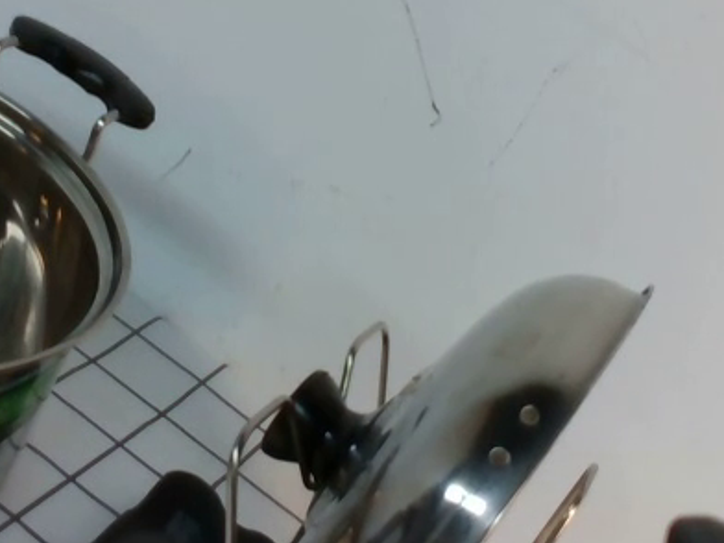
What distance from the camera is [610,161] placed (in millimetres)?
558

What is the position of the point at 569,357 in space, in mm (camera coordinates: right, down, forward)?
(62, 26, 337)

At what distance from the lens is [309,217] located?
2.060ft

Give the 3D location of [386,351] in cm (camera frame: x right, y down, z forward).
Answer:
(1.4, 4.5, 62.8)

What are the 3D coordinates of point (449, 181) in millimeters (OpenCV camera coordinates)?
(46, -47, 591)

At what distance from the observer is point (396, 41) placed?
577mm

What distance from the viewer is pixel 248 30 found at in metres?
0.604

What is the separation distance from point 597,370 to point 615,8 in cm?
25.5

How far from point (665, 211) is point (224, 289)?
256 mm

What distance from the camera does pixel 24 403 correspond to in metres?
0.401

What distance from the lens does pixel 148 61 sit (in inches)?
24.87

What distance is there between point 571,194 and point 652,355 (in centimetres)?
9.3

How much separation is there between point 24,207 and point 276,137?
16.2cm

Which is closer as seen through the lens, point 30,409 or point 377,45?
point 30,409

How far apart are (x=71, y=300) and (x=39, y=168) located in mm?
68

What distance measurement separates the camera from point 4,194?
1.679ft

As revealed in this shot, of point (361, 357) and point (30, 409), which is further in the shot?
point (361, 357)

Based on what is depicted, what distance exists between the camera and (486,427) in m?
0.322

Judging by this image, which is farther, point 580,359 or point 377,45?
point 377,45

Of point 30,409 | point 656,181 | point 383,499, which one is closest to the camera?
point 383,499

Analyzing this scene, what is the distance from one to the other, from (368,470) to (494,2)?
11.21 inches

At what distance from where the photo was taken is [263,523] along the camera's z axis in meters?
0.564

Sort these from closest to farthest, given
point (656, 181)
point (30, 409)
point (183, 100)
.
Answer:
1. point (30, 409)
2. point (656, 181)
3. point (183, 100)
